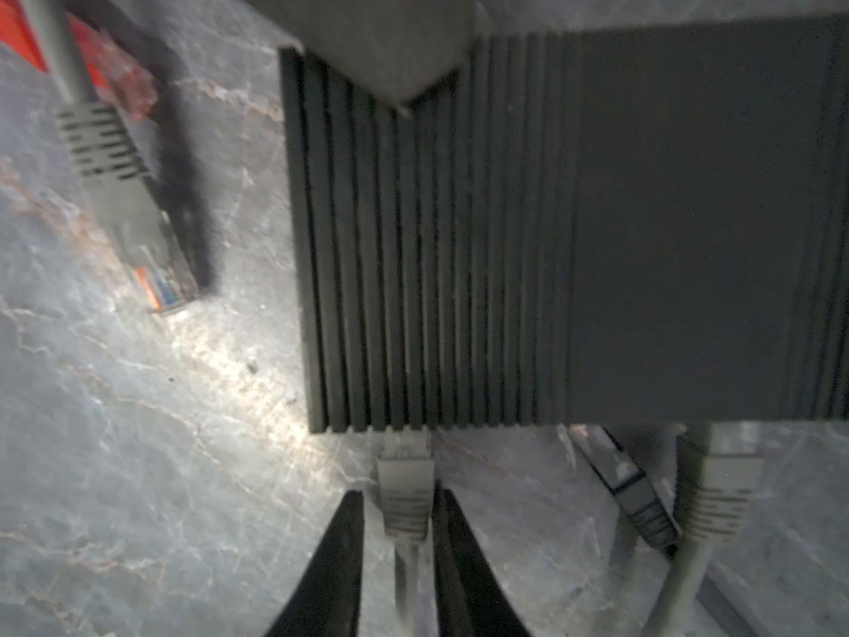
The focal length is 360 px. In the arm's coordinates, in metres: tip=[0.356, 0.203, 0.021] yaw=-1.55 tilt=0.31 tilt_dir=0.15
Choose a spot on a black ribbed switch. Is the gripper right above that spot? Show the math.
Black ribbed switch: at (598, 248)
Where the gripper would land: (392, 511)
Gap right in the picture: about 0.037 m
Gap up in the picture: about 0.063 m
Picture right, in the arm's axes = (cos(yaw), sin(yaw)) = (cos(-1.55), sin(-1.55)) = (0.021, -1.000)
Picture up, in the arm's axes = (-sin(yaw), cos(yaw)) = (1.000, 0.021)
Move = gap right * picture right + gap up * picture up = 0.037 * (0.021, -1.000) + 0.063 * (1.000, 0.021) = (0.064, -0.036) m
Goal = tip + move = (0.356, 0.203) + (0.064, -0.036) = (0.420, 0.167) m
Length of the move = sqrt(0.064^2 + (-0.036)^2) = 0.073 m
Lined up (within 0.02 m)? 0.073 >= 0.02, so no
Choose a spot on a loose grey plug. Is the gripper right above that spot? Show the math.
Loose grey plug: at (130, 204)
Where the gripper would land: (392, 511)
Gap right in the picture: about -0.058 m
Gap up in the picture: about 0.073 m
Picture right, in the arm's axes = (cos(yaw), sin(yaw)) = (cos(-1.55), sin(-1.55)) = (0.021, -1.000)
Picture up, in the arm's axes = (-sin(yaw), cos(yaw)) = (1.000, 0.021)
Move = gap right * picture right + gap up * picture up = -0.058 * (0.021, -1.000) + 0.073 * (1.000, 0.021) = (0.072, 0.060) m
Goal = tip + move = (0.356, 0.203) + (0.072, 0.060) = (0.428, 0.263) m
Length of the move = sqrt(0.072^2 + 0.060^2) = 0.094 m
Lined up (within 0.02 m)? 0.094 >= 0.02, so no
